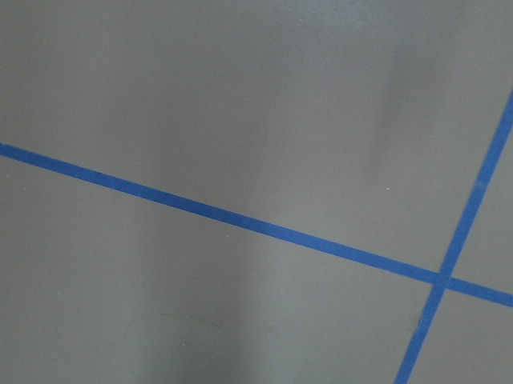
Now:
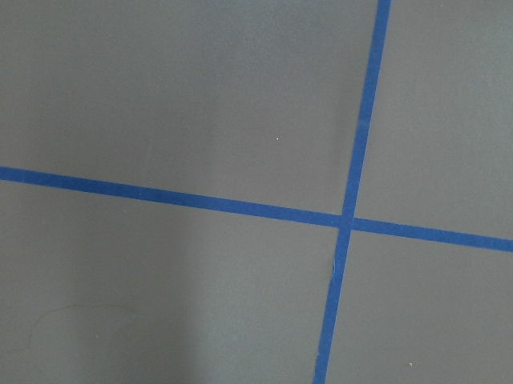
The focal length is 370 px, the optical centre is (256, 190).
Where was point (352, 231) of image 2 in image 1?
[446, 290]
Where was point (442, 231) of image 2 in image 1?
out of view
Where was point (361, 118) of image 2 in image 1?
[479, 179]
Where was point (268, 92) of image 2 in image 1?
[385, 140]
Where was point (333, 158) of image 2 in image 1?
[440, 215]
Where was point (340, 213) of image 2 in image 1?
[437, 270]
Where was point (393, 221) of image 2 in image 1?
[491, 286]
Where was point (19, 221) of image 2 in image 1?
[128, 230]
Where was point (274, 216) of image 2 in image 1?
[369, 263]
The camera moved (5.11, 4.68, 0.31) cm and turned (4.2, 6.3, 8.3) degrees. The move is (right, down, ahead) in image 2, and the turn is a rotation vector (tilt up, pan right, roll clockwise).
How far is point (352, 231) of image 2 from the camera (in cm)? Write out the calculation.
In image 1: (446, 290)
Lens distortion: small
Without the rotation = (446, 290) rotated by (-4.2, -6.3, -8.3) degrees = (414, 289)
Shift in x = 414 - 352 = 62 px
Pixels from centre = 414 - 256 = 158 px
Depth = (focal length · move right - pixels from centre · move ahead) / shift = (370 · 5.11 - 158 · 0.31) / 62 = (1890.7 - 48.98) / 62 = 1841.72 / 62 = 29.7 cm
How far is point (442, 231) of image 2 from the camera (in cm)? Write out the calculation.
In image 1: out of view, so can't triangulate
Depth by eye ≈ 29.8 cm
